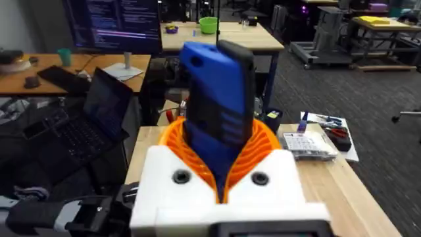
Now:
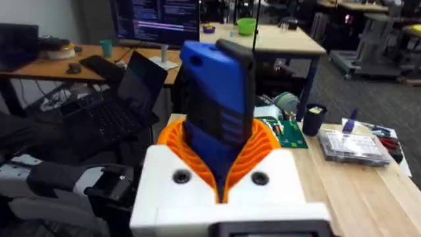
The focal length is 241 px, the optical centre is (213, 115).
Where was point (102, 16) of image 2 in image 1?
[57, 18]
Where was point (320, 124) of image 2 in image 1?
[277, 127]
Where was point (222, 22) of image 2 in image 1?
[185, 19]
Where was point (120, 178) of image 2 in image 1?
[98, 209]
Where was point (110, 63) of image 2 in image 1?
[71, 74]
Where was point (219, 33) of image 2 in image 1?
[182, 33]
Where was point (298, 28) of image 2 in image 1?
[258, 24]
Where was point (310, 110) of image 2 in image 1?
[268, 115]
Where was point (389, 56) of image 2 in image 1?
[342, 44]
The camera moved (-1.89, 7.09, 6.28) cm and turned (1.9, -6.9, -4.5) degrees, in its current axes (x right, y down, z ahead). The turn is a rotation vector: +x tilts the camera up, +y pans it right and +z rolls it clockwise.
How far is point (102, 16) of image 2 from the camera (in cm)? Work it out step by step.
In image 1: (57, 18)
Lens distortion: small
With the camera's turn undone = (57, 18) rotated by (-1.9, 6.9, 4.5) degrees = (104, 23)
Disparity in y = 23 - 16 = 7 px, too small to triangulate
Estimated depth ≈ 327.9 cm
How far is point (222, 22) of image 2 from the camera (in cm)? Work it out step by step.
In image 1: (185, 19)
Lens distortion: small
With the camera's turn undone = (185, 19) rotated by (-1.9, 6.9, 4.5) degrees = (221, 28)
Disparity in y = 28 - 22 = 6 px, too small to triangulate
Estimated depth ≈ 319.0 cm
